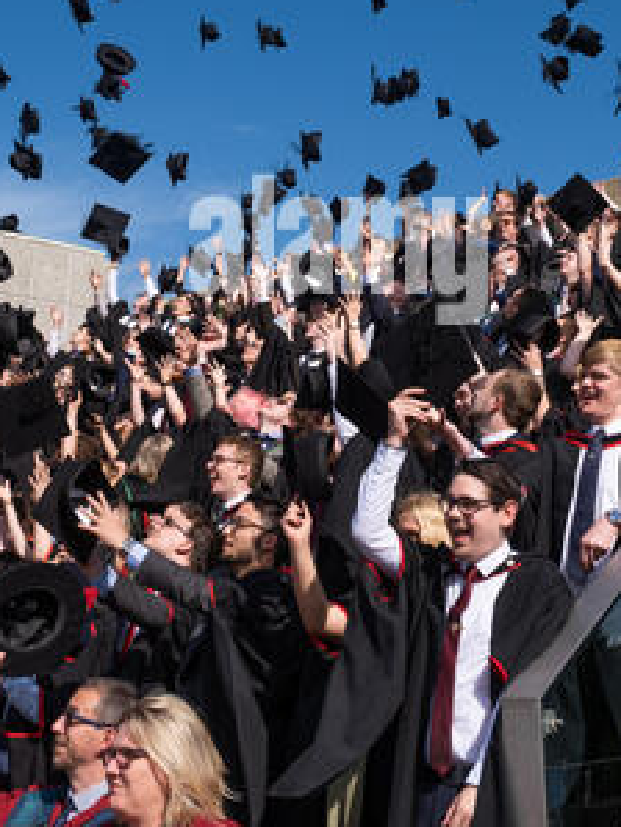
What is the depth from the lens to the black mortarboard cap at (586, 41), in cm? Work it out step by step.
Opposite edges: (564, 45), (603, 45)
True size across the view ≈ 36.3 cm
Size in the image = 603 − 564 = 39 px
Focal length ≈ 1170 px
Distance = focal length × true size / size in the image = 1170 × 36.3 / 39 = 1089.0 cm
